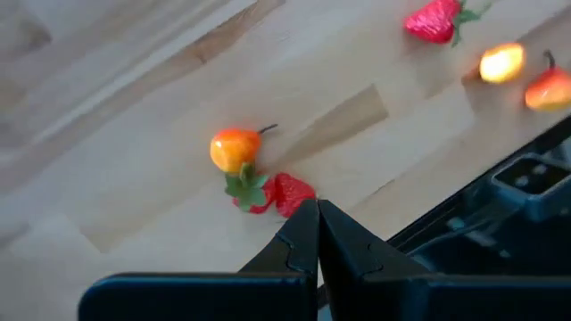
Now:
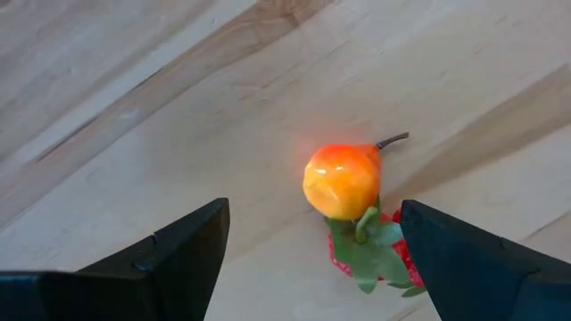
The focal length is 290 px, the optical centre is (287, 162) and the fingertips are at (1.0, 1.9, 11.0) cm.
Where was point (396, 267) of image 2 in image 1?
[264, 200]
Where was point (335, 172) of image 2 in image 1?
[225, 143]
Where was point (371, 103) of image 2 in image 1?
[253, 106]
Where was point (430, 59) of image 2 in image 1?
[287, 80]
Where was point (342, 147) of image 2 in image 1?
[232, 130]
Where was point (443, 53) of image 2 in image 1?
[295, 77]
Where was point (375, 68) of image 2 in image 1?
[254, 85]
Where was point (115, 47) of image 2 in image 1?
[99, 73]
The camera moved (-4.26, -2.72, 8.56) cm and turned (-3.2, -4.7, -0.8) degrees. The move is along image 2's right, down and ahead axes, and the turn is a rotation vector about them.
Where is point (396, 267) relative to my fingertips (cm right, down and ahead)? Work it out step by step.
Match in image 1: (264, 200)
Lens distortion: small
Corrected for the turn = (264, 200) rotated by (3.2, 4.7, 0.8) degrees = (287, 183)
Shift in x = 287 - 396 = -109 px
Pixels from centre = 287 - 287 = 0 px
Depth = (focal length × move right - pixels from centre × move ahead) / shift = (290 × (-4.26) - 0 × 8.56) / (-109) = (-1235.4 - 0) / (-109) = -1235.4 / (-109) = 11.3 cm
Right of the camera = (x - centre x) × depth / focal length = (396 - 287) × 11.3 / 290 = 4.2 cm
Down from the camera = (y - centre y) × depth / focal length = (267 - 162) × 11.3 / 290 = 4.1 cm
Offset = (right, down, depth) - fingertips = (4.2, 4.1, 11.3) - (1.0, 1.9, 11.0) = (3.2, 2.2, 0.3) cm
Would closing now pinch that exact spot? no
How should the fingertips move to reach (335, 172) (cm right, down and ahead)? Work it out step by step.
Match in image 1: (225, 143)
Lens distortion: small
Corrected for the turn = (225, 143) rotated by (3.2, 4.7, 0.8) degrees = (250, 126)
Shift in x = 250 - 335 = -85 px
Pixels from centre = 250 - 287 = -37 px
Depth = (focal length × move right - pixels from centre × move ahead) / shift = (290 × (-4.26) - (-37) × 8.56) / (-85) = (-1235.4 - (-316.72)) / (-85) = -918.68 / (-85) = 10.8 cm
Right of the camera = (x - centre x) × depth / focal length = (335 - 287) × 10.8 / 290 = 1.8 cm
Down from the camera = (y - centre y) × depth / focal length = (172 - 162) × 10.8 / 290 = 0.4 cm
Offset = (right, down, depth) - fingertips = (1.8, 0.4, 10.8) - (1.0, 1.9, 11.0) = (0.8, -1.5, -0.2) cm
Would closing now pinch that exact spot? maybe
